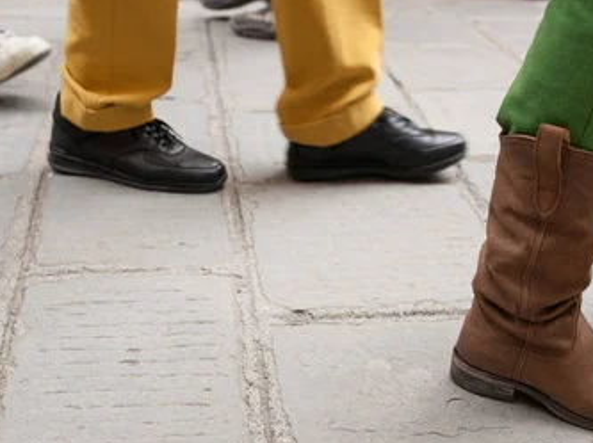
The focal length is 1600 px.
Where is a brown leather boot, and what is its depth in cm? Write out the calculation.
Position in the image: (549, 296)
Edge pixels: (517, 136), (584, 427)
Apparent size = √((584 − 517)² + (427 − 136)²) = 299 px
True size ≈ 36.8 cm
Distance = focal length × true size / apparent size = 1600 × 36.8 / 299 = 196.9 cm
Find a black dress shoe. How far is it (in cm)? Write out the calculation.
Position in the image: (134, 157)
Edge pixels: (50, 143), (225, 175)
Apparent size = √((225 − 50)² + (175 − 143)²) = 178 px
True size ≈ 29.6 cm
Distance = focal length × true size / apparent size = 1600 × 29.6 / 178 = 266.1 cm
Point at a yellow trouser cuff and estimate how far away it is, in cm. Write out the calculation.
Position in the image: (335, 125)
Edge pixels: (289, 139), (381, 109)
Apparent size = √((381 − 289)² + (139 − 109)²) = 97 px
True size ≈ 16.1 cm
Distance = focal length × true size / apparent size = 1600 × 16.1 / 97 = 265.6 cm
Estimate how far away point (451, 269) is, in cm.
234.9
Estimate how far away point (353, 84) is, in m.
2.638
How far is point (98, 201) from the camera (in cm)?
261.0
